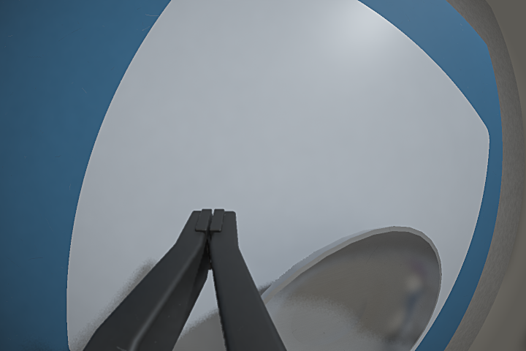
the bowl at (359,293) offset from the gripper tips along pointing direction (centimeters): 1
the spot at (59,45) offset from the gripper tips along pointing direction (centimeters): 6
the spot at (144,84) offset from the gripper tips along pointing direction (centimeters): 5
